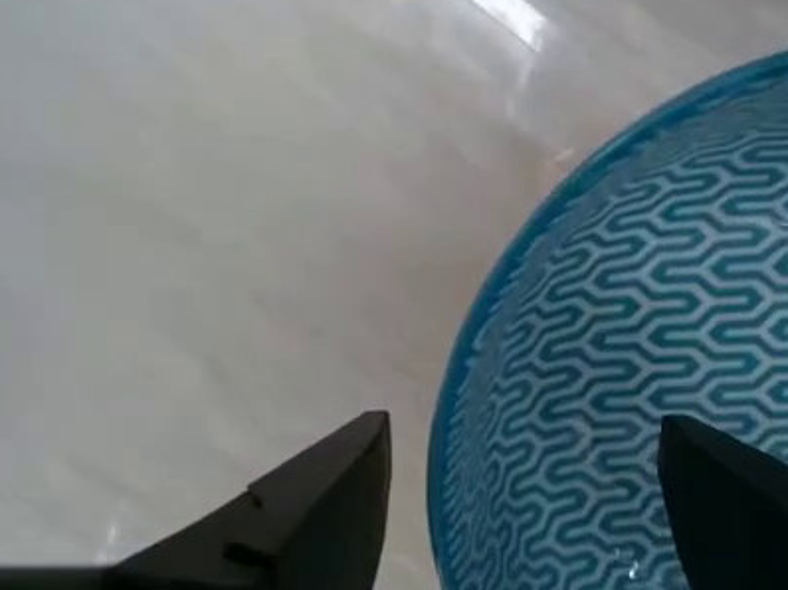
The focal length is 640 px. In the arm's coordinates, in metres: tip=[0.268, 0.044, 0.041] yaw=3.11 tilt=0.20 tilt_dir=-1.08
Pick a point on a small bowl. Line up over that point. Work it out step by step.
Small bowl: pixel (773, 270)
Spot straight below the gripper: (519, 420)
Gap right in the image ≈ 0.045 m
Gap up in the image ≈ 0.027 m
Image right, in the arm's axes = (cos(yaw), sin(yaw)) = (cos(3.11), sin(3.11)) = (-1.000, 0.032)
Image up, in the arm's axes = (-sin(yaw), cos(yaw)) = (-0.032, -1.000)
Move = gap right × image right + gap up × image up = 0.045 × (-1.000, 0.032) + 0.027 × (-0.032, -1.000) = (-0.046, -0.026) m
Target = tip + move = (0.268, 0.044) + (-0.046, -0.026) = (0.222, 0.018) m
Length of the move = √((-0.046)² + (-0.026)²) = 0.053 m
Lined up to begin with (within 0.02 m)? 0.053 ≥ 0.02, so no
